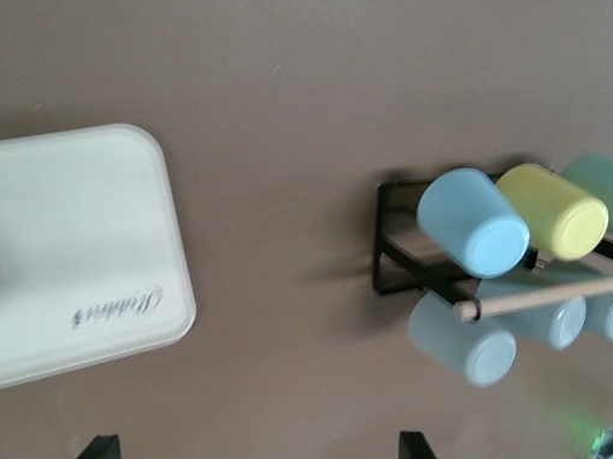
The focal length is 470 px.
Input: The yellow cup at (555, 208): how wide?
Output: 64 millimetres
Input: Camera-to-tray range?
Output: 424 millimetres
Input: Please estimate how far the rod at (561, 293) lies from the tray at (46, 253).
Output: 454 millimetres
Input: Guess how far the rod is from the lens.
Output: 396 millimetres
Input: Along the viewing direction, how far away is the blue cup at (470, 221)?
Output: 383 millimetres
